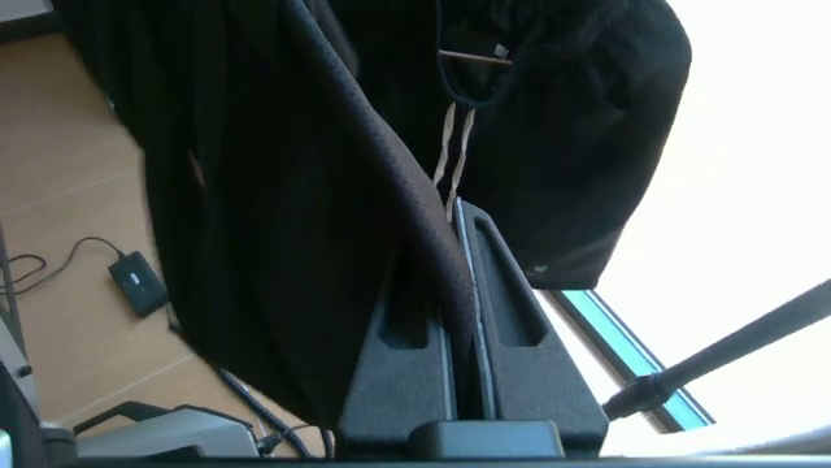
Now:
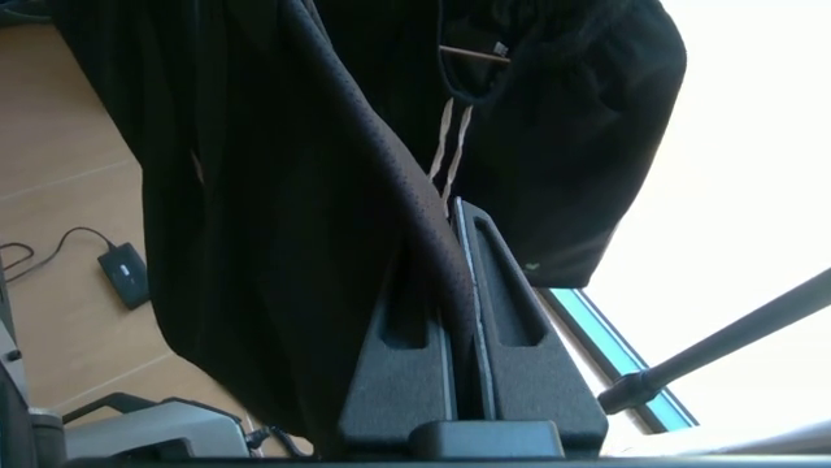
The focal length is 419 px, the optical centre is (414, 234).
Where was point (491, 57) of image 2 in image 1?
[492, 60]
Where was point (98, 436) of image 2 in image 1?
[110, 445]
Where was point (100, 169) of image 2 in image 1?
[109, 179]
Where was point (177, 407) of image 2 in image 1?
[188, 414]
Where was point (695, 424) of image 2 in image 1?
[711, 422]
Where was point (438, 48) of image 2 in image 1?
[437, 53]
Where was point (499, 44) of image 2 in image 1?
[499, 47]
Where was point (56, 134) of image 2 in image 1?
[65, 146]
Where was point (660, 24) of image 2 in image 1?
[663, 20]
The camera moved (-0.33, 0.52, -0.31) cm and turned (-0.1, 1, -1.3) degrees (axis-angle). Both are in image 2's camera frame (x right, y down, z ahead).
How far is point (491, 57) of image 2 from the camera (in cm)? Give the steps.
In image 1: (492, 60)
Lens distortion: small
With the camera's turn undone = (492, 60) rotated by (0.1, -1, 1.3) degrees = (488, 61)
Shift in y = 61 - 57 = 4 px, too small to triangulate
Depth by eye ≈ 45.2 cm
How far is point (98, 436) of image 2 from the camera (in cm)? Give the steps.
In image 1: (110, 445)
Lens distortion: small
With the camera's turn undone = (110, 445) rotated by (0.1, -1, 1.3) degrees = (94, 440)
Shift in x = 94 - 98 = -4 px, too small to triangulate
Depth by eye ≈ 85.0 cm
